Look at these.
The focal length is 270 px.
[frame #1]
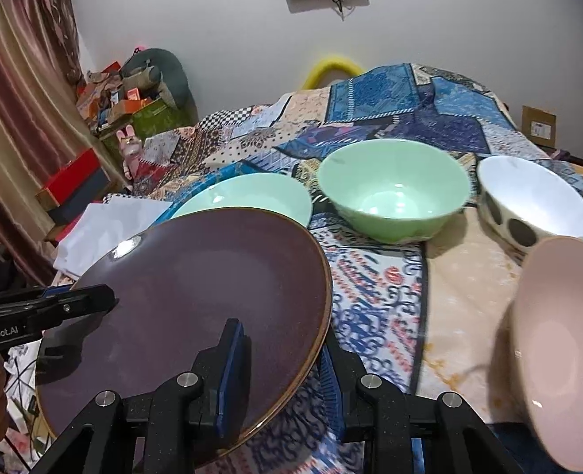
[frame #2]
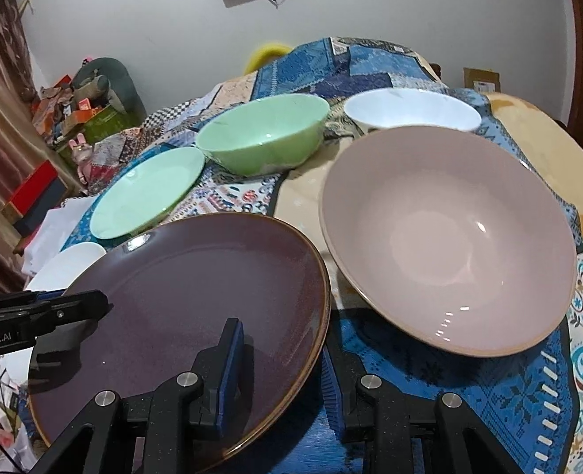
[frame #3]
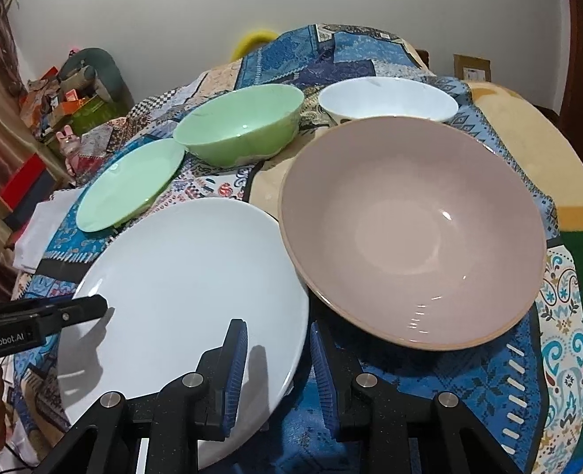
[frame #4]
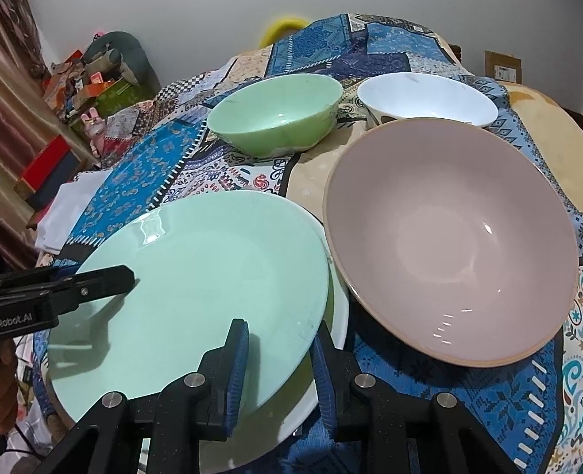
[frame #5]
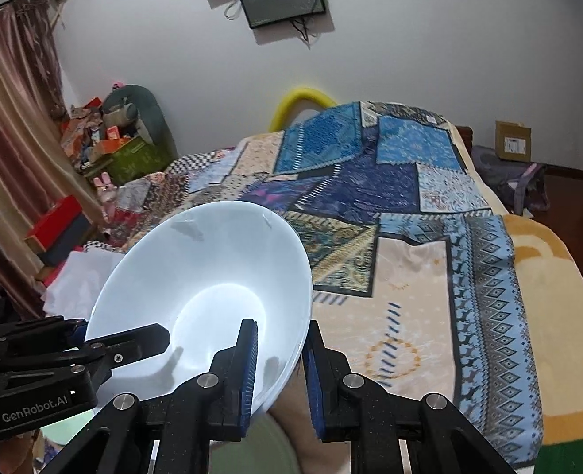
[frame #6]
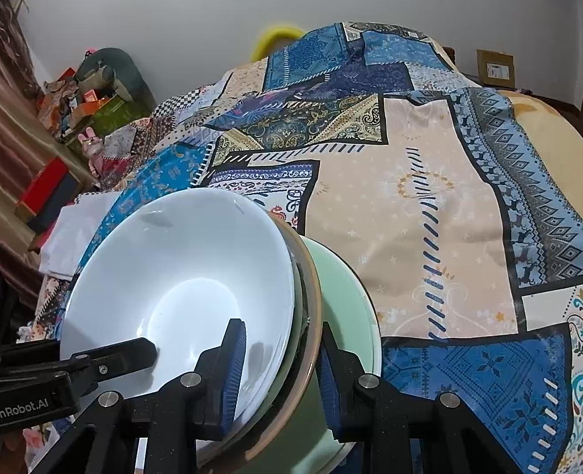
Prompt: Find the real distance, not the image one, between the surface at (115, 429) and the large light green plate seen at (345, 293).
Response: 13.1 centimetres

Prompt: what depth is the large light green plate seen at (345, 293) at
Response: 15.2 centimetres

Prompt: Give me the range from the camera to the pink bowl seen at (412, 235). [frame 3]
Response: 17.6 centimetres

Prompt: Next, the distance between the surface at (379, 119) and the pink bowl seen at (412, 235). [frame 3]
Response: 8.5 centimetres

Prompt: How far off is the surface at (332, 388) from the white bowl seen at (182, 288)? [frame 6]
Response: 12.2 centimetres

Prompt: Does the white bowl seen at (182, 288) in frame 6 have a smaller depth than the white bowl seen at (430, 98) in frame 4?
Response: yes

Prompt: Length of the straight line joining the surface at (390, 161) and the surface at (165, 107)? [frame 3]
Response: 74.3 centimetres

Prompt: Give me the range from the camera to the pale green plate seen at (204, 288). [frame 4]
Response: 15.4 centimetres

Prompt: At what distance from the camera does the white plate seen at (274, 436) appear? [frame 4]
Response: 9.6 centimetres

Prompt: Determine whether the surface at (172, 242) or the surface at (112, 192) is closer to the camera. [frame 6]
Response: the surface at (172, 242)

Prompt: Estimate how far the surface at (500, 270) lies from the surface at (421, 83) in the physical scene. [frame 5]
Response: 135.3 centimetres

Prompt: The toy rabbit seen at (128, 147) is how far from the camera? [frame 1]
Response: 87.0 centimetres

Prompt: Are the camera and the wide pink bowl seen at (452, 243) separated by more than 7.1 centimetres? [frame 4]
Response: yes

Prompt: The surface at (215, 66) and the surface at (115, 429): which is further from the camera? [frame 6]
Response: the surface at (215, 66)

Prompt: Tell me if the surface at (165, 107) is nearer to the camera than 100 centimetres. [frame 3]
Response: yes

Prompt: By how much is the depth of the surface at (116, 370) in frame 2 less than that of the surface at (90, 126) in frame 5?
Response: 121.6 centimetres

